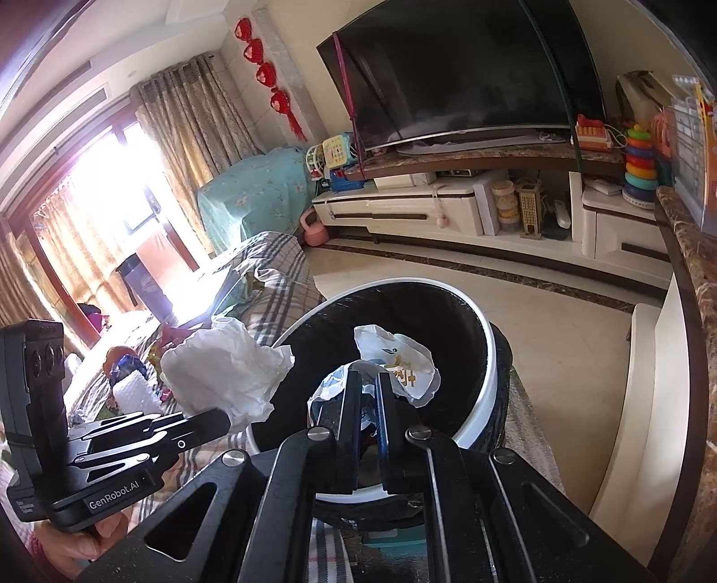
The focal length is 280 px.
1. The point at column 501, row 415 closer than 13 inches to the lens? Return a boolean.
True
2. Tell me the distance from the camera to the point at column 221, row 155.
81.1 inches
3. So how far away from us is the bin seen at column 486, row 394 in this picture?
5.3 inches
